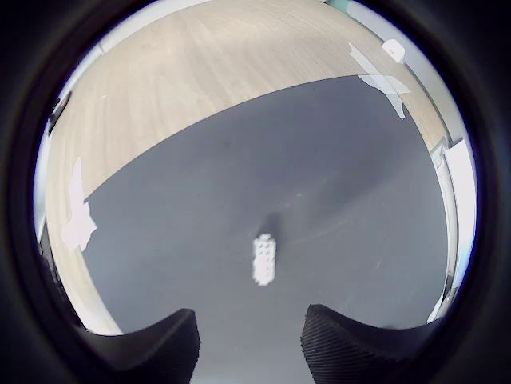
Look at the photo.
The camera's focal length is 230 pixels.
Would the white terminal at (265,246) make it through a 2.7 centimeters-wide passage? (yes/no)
yes

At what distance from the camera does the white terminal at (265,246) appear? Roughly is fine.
around 13 centimeters

